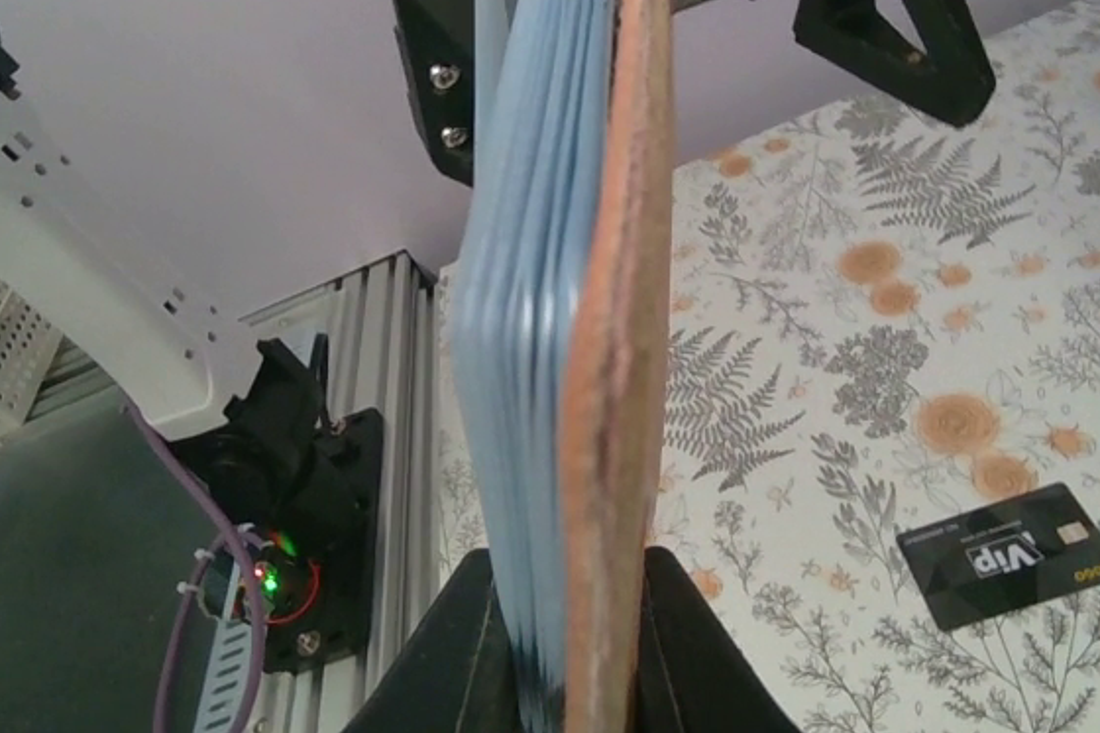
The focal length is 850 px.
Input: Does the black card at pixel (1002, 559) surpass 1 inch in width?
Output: yes
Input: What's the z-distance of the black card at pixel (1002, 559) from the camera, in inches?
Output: 15.6 inches
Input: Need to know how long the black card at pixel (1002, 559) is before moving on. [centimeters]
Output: 8.3 centimeters
